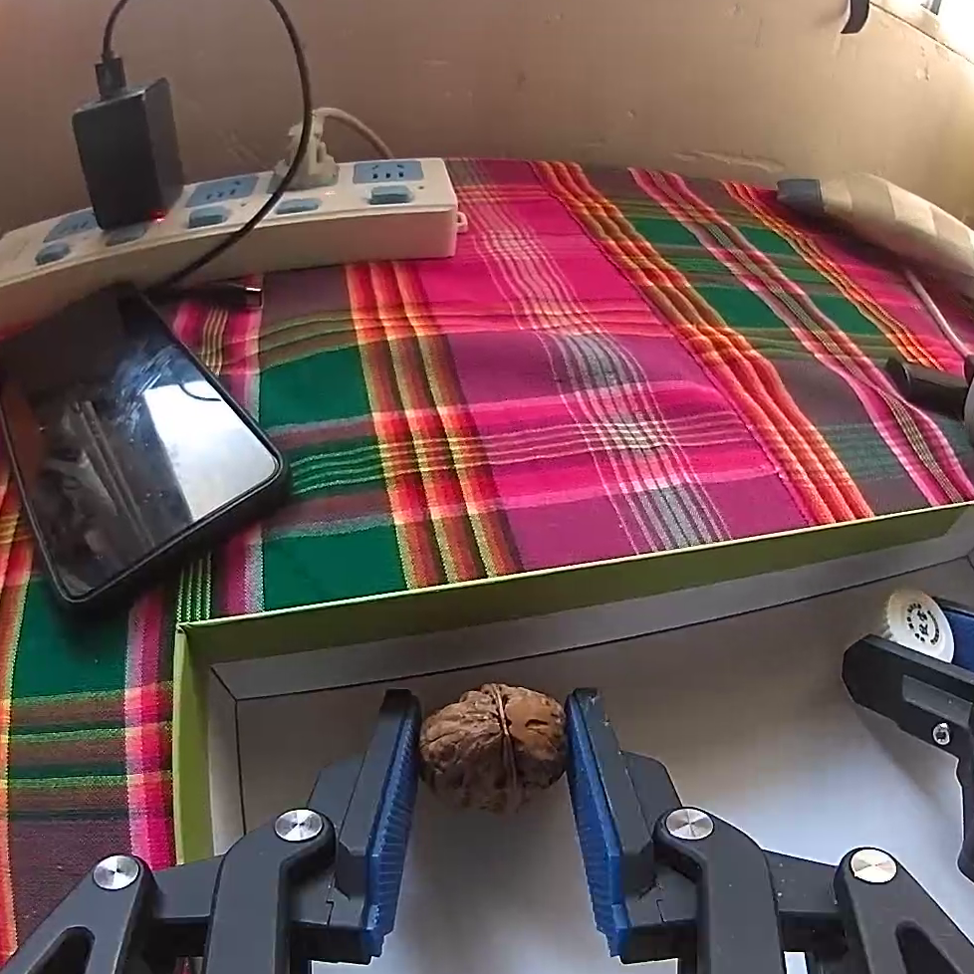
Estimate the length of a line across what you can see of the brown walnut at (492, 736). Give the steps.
True size ≈ 2.3 cm
Endpoints: (492, 681), (492, 811)
Size in the image = 811 - 681 = 130 px
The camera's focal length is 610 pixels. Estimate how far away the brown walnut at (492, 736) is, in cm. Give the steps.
Depth = focal length × true size / size in the image = 610 × 2.3 / 130 = 10.8 cm
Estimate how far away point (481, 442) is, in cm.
18.0
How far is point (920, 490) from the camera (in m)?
0.194
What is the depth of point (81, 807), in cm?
10.9
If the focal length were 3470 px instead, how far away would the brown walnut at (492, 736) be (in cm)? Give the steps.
Depth = focal length × true size / size in the image = 3470 × 2.3 / 130 = 61.4 cm
